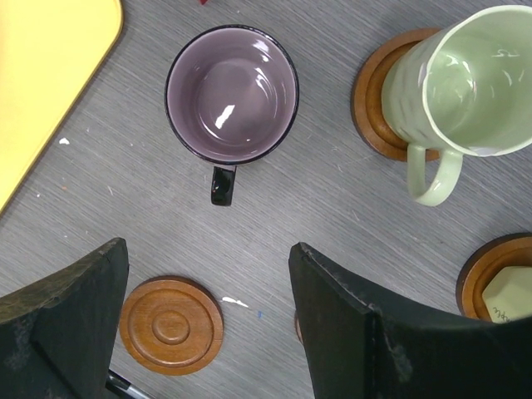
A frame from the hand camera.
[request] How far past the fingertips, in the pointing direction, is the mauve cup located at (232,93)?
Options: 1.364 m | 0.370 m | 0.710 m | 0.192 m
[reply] 0.192 m
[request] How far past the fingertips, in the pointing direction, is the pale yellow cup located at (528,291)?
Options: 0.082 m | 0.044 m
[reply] 0.044 m
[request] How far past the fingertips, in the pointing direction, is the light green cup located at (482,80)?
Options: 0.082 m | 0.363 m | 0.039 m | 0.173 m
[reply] 0.173 m
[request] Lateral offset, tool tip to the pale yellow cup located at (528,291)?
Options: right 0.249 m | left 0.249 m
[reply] right 0.249 m
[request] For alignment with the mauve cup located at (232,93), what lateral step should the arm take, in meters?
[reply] Right 0.019 m.
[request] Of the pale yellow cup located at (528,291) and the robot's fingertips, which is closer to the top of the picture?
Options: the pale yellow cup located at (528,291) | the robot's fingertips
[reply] the robot's fingertips
